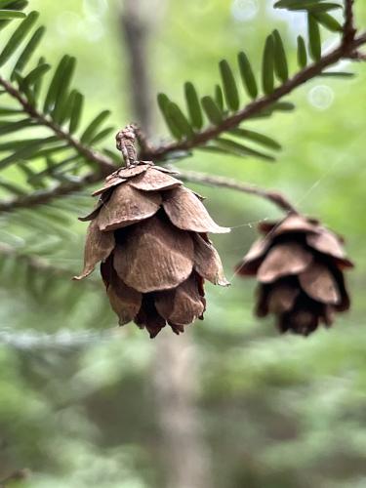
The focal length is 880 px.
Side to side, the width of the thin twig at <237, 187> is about 0.1 cm.
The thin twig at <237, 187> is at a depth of 10.7 cm.
